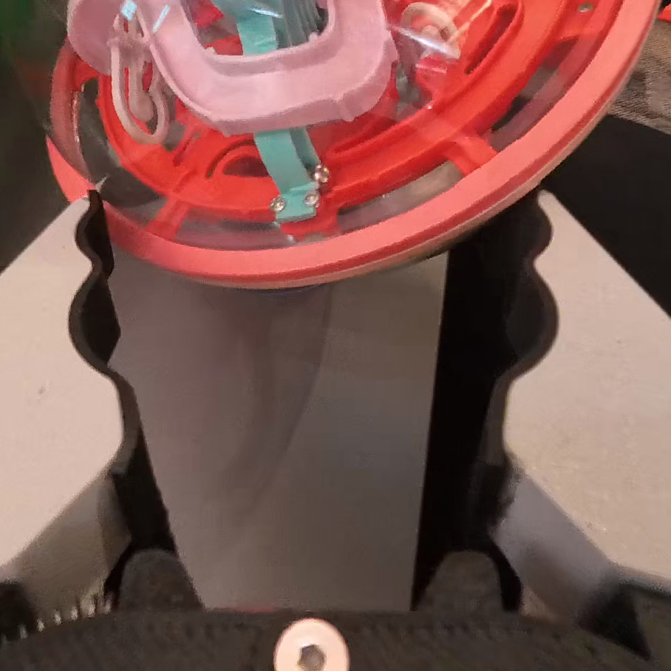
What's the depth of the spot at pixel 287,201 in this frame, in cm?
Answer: 10.2
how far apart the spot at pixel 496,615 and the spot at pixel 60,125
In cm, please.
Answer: 11.2
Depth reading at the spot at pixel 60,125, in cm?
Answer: 11.4
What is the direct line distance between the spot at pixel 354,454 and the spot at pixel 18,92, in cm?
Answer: 18.8
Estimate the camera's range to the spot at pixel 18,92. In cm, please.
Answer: 21.7
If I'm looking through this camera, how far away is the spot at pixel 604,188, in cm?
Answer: 33.3
